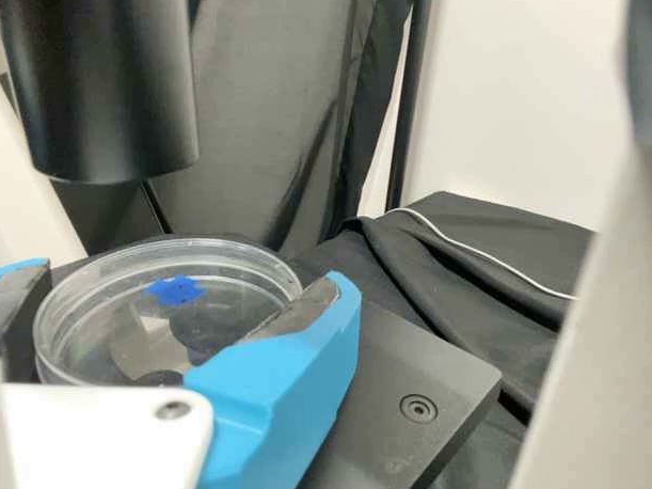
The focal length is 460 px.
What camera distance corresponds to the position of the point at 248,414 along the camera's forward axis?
72 millimetres

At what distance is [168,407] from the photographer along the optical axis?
0.221 ft

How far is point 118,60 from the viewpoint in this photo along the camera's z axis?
10.3 centimetres

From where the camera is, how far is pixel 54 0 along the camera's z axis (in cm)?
9.5

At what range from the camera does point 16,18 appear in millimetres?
98

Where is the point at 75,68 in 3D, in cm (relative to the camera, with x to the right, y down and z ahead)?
(-5.4, -3.8, 10.1)

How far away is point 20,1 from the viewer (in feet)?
0.31

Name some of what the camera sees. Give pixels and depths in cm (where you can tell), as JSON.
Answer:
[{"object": "dark microscope barrel", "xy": [100, 81], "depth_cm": 10.3}, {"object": "dark stage", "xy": [426, 410]}, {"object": "clear round petri dish", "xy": [90, 336]}]

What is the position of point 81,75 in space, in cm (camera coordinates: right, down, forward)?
(-5.3, -3.7, 10.2)

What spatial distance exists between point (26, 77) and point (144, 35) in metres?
0.03

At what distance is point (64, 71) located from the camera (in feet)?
0.33

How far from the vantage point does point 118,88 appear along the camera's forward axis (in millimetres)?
105
